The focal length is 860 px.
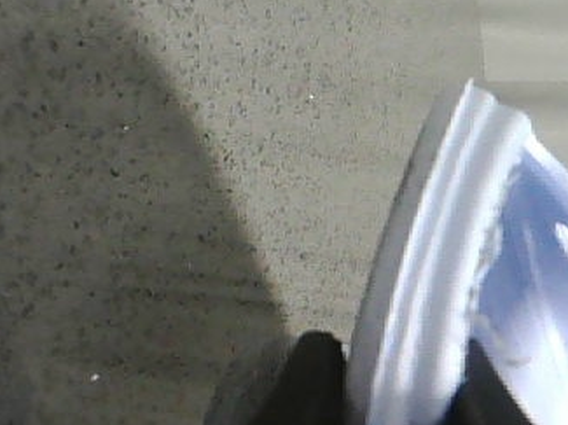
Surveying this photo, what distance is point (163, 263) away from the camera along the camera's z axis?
0.25 metres

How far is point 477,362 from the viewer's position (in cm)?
10.3

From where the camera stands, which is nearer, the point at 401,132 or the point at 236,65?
the point at 236,65

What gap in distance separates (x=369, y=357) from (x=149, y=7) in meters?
0.16

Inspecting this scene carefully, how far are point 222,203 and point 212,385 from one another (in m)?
0.06

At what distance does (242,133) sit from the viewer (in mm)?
290

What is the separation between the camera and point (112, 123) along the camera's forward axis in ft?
0.73

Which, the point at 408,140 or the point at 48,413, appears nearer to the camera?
the point at 48,413

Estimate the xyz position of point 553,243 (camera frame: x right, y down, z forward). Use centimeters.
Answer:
(4.8, 0.6, 15.0)

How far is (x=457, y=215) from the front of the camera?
101mm

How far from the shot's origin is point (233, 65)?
0.918 feet

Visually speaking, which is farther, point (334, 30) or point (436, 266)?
point (334, 30)

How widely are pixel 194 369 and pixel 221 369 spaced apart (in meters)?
0.02

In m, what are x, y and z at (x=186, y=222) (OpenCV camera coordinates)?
(-0.029, 0.003, 0.262)

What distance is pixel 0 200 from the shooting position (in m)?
0.19

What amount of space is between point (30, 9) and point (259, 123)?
0.400 feet

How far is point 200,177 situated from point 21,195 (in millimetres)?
79

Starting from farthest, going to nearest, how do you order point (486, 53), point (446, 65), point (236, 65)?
point (486, 53) → point (446, 65) → point (236, 65)

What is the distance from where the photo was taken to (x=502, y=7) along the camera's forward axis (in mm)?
673

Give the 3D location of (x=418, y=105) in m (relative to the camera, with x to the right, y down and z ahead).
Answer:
(0.081, -0.064, 0.514)

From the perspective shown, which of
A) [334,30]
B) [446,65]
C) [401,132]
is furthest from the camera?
[446,65]

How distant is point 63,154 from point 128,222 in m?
0.03

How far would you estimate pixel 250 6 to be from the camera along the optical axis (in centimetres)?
28.7
